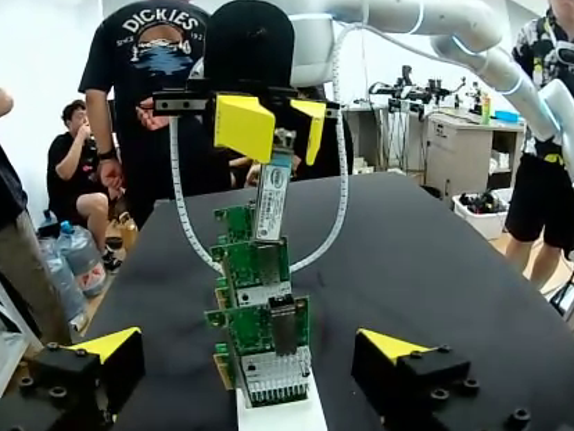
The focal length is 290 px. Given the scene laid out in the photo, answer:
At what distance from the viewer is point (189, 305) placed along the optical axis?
1.251 feet

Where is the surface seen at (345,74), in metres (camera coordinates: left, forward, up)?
(-0.637, 2.701, 1.437)

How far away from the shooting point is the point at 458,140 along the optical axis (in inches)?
66.82

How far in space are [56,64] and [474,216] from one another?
375.4 centimetres

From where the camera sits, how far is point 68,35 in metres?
2.012

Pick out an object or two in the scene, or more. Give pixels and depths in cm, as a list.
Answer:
- network port (273,367): 18.9 cm
- optical module (271,200): 14.2 cm

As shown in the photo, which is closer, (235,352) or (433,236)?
(235,352)

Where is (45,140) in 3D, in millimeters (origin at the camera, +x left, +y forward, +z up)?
(2059, 1824, 691)

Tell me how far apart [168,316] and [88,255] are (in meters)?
1.484

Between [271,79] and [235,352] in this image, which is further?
[271,79]

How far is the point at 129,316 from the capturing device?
1.171ft

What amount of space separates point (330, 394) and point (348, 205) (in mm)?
432

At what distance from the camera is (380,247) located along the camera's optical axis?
1.567 ft

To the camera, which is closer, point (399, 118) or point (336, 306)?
point (336, 306)

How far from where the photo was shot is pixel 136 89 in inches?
30.07

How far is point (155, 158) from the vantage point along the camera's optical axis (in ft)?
2.804

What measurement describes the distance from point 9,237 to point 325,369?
1.053 metres

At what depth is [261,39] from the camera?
0.189 metres
